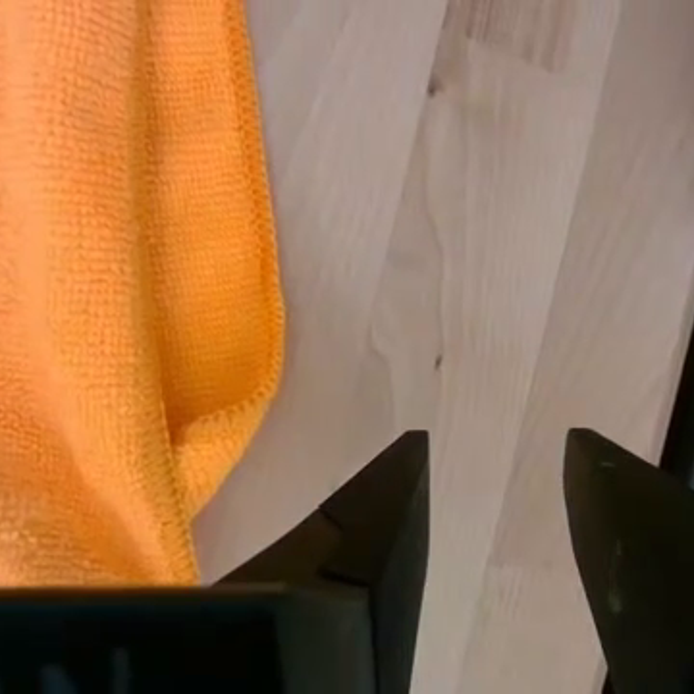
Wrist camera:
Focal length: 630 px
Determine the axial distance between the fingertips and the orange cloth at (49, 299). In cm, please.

2.8 centimeters or so.

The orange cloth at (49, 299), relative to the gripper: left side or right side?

left

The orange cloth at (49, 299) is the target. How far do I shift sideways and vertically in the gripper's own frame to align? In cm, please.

It's 9.1 centimeters to the left and 2.2 centimeters up.

